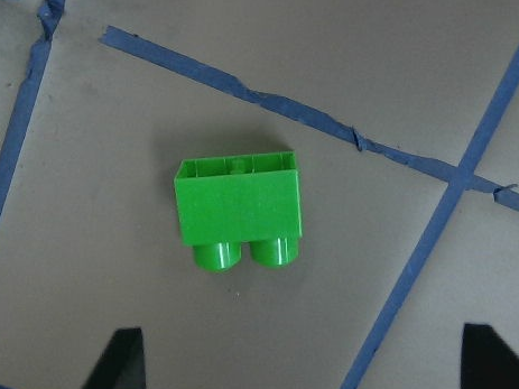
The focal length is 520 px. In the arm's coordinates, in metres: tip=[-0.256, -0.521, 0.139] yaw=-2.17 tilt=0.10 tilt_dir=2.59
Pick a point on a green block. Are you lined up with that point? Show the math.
Green block: at (234, 200)
Where the gripper would land: (283, 219)
Offset right in the picture ≈ -0.025 m
Offset up in the picture ≈ 0.011 m
Picture right, in the arm's axes = (cos(yaw), sin(yaw)) = (cos(-2.17), sin(-2.17)) = (-0.564, -0.826)
Picture up, in the arm's axes = (-sin(yaw), cos(yaw)) = (0.826, -0.564)
Move = offset right · picture right + offset up · picture up = -0.025 · (-0.564, -0.826) + 0.011 · (0.826, -0.564) = (0.023, 0.014) m
Target = tip + move = (-0.256, -0.521) + (0.023, 0.014) = (-0.233, -0.507) m
Length of the move = √(0.023² + 0.014²) = 0.027 m
Lined up (within 0.02 m)? 0.027 ≥ 0.02, so no
